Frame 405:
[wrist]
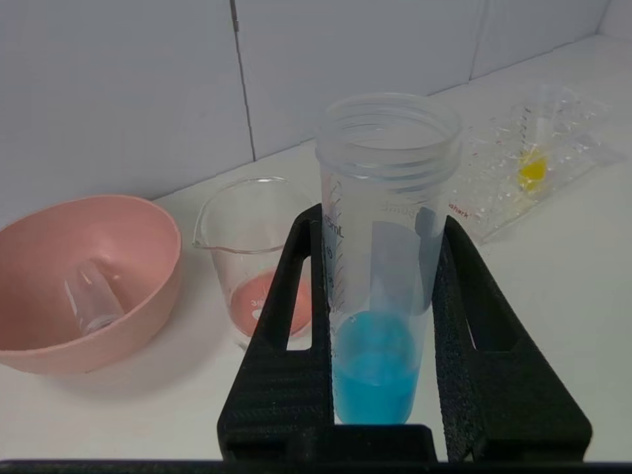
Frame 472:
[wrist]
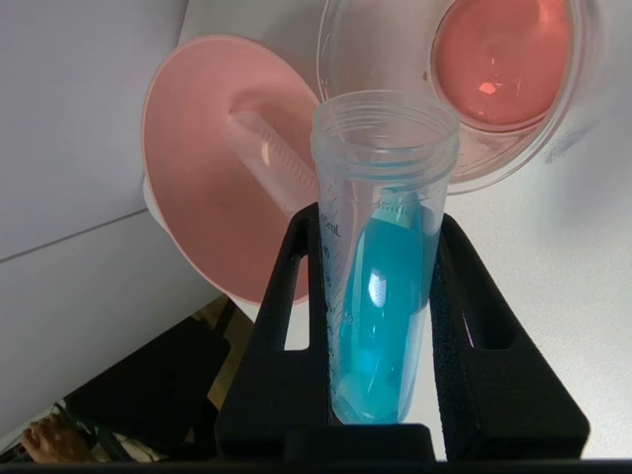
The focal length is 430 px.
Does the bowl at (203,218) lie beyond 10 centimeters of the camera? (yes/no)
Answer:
yes
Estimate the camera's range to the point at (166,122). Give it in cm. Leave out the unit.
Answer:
26.3
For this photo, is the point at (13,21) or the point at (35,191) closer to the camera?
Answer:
point at (13,21)
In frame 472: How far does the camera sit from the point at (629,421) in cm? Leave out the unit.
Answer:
23.1
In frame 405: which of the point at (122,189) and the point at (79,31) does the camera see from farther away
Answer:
point at (122,189)
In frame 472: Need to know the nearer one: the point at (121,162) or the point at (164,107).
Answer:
point at (164,107)
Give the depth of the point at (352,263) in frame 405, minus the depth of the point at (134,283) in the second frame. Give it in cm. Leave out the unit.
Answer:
-42.5
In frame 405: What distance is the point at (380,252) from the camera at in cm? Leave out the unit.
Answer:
10.3
